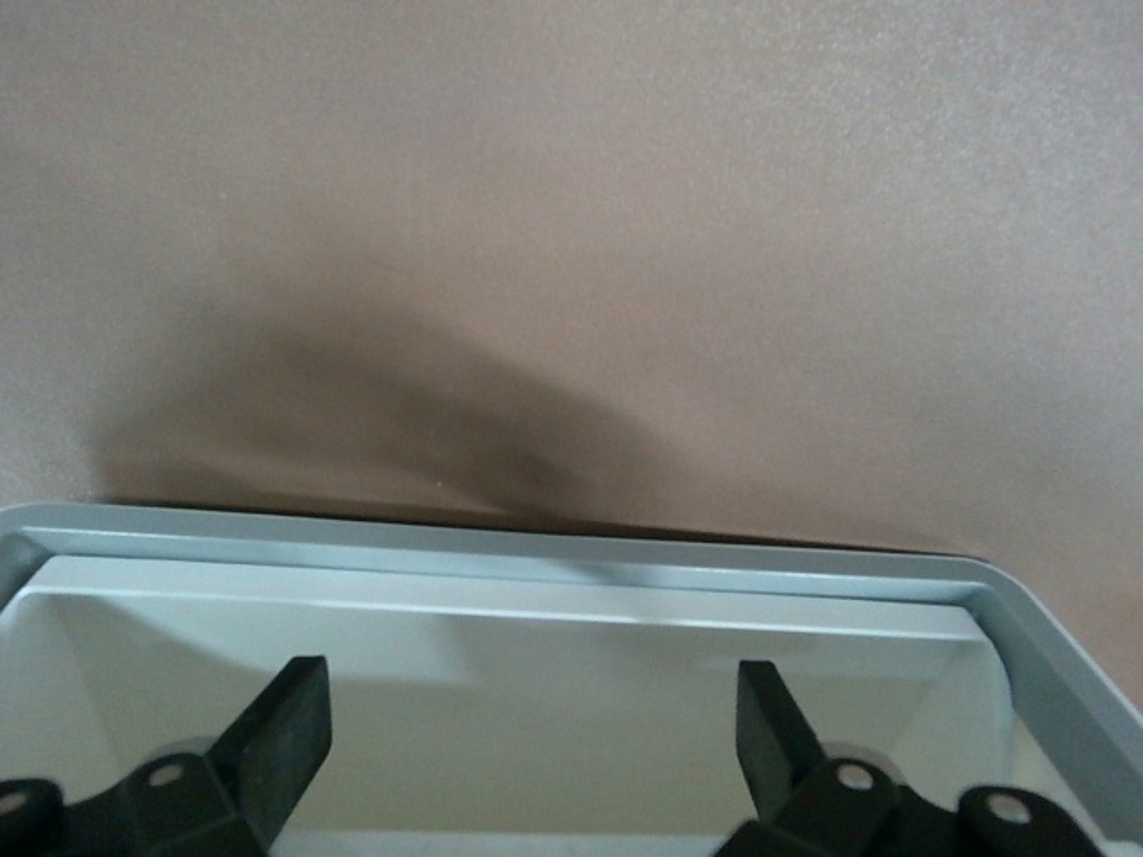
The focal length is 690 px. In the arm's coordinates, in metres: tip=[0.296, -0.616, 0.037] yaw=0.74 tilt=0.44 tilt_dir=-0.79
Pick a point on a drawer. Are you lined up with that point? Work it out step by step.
Drawer: at (538, 579)
Going straight down, the gripper lands at: (535, 635)
Error right in the image ≈ 0.001 m
Error up in the image ≈ 0.011 m
Image right, in the arm's axes = (cos(yaw), sin(yaw)) = (cos(0.74), sin(0.74)) = (0.738, 0.674)
Image up, in the arm's axes = (-sin(yaw), cos(yaw)) = (-0.674, 0.738)
Move = error right × image right + error up × image up = 0.001 × (0.738, 0.674) + 0.011 × (-0.674, 0.738) = (-0.007, 0.009) m
Goal = tip + move = (0.296, -0.616) + (-0.007, 0.009) = (0.289, -0.607) m
Distance to move = √((-0.007)² + 0.009²) = 0.011 m
Lined up (within 0.02 m)? 0.011 < 0.02, so yes
